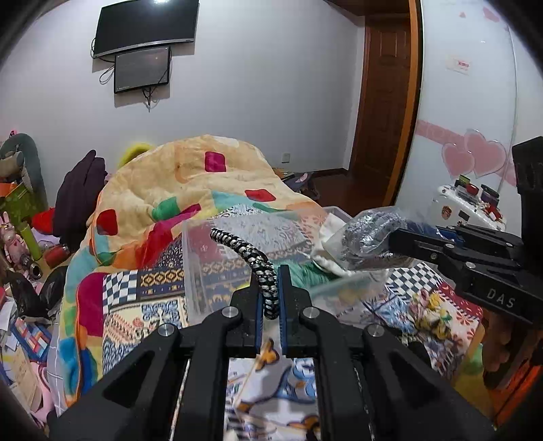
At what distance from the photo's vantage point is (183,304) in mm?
231

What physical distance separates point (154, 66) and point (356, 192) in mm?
2096

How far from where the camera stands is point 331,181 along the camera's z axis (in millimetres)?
2172

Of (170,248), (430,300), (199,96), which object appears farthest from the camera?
(199,96)

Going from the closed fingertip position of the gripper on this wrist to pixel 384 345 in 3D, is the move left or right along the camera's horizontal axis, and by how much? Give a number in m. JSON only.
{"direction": "right", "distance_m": 0.041}

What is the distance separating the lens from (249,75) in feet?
4.349

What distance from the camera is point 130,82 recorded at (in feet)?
2.900

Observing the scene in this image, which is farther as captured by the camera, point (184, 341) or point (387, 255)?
point (387, 255)

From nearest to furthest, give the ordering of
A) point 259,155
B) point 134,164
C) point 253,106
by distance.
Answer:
1. point 134,164
2. point 259,155
3. point 253,106

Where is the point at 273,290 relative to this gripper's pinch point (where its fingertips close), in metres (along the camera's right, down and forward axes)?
(0.001, 0.001, -0.029)

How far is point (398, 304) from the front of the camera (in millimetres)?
247

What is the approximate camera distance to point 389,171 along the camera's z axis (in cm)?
177.2

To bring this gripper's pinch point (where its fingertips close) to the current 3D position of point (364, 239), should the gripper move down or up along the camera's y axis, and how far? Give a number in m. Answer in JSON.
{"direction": "up", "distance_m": 0.021}

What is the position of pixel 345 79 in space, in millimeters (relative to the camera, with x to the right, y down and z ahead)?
(758, -1449, 1717)

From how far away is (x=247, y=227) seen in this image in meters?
0.383

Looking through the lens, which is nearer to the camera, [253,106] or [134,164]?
[134,164]

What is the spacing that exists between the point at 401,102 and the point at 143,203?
2.053m

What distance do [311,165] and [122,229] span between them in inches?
75.29

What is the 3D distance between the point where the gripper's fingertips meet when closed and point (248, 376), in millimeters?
125

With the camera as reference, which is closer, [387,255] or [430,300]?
[387,255]

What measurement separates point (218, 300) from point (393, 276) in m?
0.281

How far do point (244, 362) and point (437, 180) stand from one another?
1.299 metres

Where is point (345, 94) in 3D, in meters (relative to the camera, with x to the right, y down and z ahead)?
(0.779, -1.322, 1.824)

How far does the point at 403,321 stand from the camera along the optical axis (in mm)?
216

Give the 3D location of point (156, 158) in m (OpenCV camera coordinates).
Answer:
(-0.428, -0.223, 0.662)

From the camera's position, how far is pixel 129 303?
21.2cm

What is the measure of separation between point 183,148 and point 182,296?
0.635 metres
